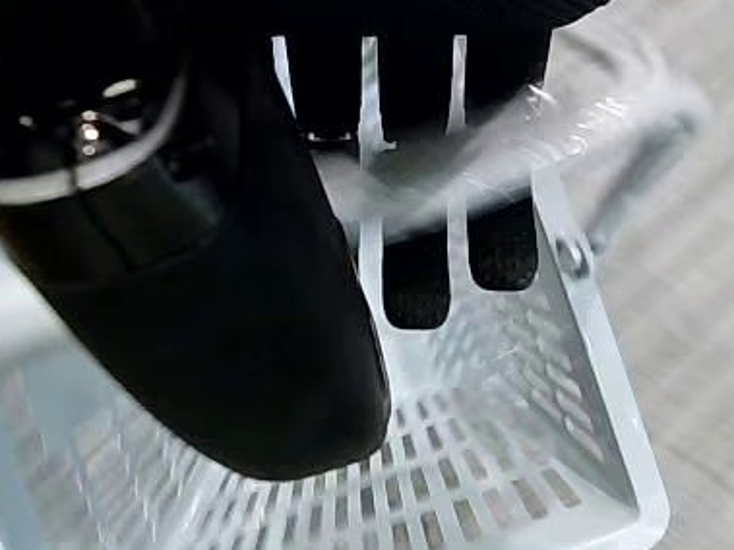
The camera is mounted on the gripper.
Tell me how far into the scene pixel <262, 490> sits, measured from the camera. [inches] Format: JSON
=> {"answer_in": 14}
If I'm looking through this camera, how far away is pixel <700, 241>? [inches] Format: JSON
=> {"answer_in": 26}
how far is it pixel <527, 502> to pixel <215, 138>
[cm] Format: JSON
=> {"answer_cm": 26}
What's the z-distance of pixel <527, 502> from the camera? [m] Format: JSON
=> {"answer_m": 0.28}
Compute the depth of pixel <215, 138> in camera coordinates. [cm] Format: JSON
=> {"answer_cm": 6}
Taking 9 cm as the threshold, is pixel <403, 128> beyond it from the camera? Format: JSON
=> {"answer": true}
